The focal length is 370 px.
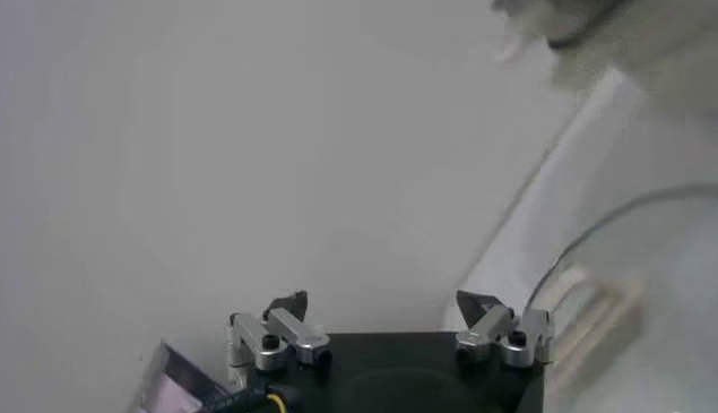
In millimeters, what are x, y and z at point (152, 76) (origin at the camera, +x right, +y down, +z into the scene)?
(-371, -233, 667)

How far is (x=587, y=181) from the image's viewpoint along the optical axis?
18.35 inches

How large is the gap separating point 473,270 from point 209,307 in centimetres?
53.7

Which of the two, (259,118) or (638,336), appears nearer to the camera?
(638,336)

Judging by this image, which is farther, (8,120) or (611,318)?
(8,120)

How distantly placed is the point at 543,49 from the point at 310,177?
0.44 m

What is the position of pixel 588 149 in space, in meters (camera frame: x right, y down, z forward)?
(0.314, -0.077, 0.502)

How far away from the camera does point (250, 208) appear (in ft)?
2.33

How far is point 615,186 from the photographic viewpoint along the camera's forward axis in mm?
407

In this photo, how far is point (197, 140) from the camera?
68.8cm

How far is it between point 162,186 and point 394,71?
0.48 m

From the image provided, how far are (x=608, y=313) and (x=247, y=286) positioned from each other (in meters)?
0.62

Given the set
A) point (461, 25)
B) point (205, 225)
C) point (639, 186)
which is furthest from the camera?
point (205, 225)

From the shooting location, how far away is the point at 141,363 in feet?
2.73

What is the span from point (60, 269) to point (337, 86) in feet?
2.31

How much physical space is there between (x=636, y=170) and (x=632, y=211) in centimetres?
6.3

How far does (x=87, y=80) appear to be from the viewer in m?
0.68

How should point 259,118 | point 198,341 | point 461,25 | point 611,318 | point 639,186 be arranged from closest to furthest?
1. point 611,318
2. point 639,186
3. point 461,25
4. point 259,118
5. point 198,341

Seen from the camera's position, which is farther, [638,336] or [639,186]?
[639,186]

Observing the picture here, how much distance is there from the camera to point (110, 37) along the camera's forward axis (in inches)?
25.86

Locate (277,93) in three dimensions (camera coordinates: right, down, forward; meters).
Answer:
(-0.142, -0.196, 0.650)

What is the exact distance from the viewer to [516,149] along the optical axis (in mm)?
623

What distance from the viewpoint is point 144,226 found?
0.74 meters
